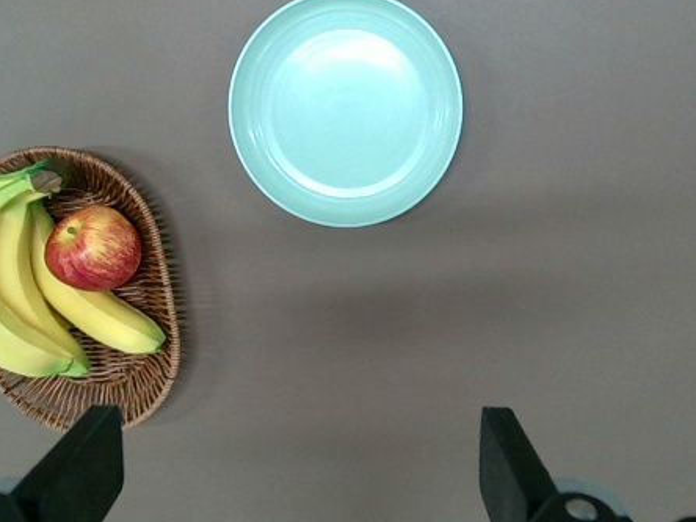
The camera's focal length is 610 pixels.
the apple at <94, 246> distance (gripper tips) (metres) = 0.393
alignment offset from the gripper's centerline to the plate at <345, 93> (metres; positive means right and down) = 0.013, -0.114
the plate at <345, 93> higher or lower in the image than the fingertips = higher
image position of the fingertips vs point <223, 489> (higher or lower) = higher
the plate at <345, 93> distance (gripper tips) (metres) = 0.390
